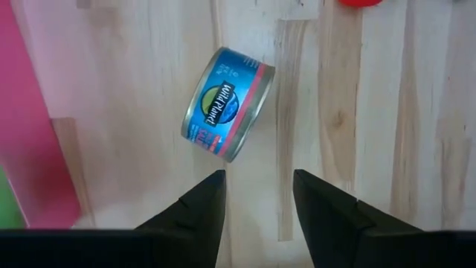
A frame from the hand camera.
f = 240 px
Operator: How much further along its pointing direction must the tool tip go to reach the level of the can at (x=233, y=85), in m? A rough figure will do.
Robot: 0.06
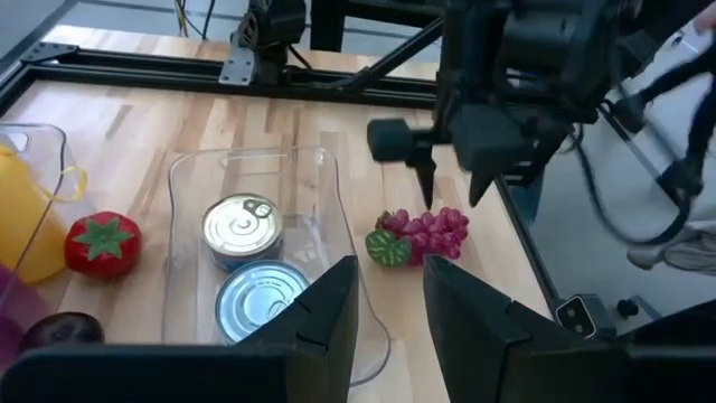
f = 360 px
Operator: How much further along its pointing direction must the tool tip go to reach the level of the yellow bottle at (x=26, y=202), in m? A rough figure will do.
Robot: 0.20
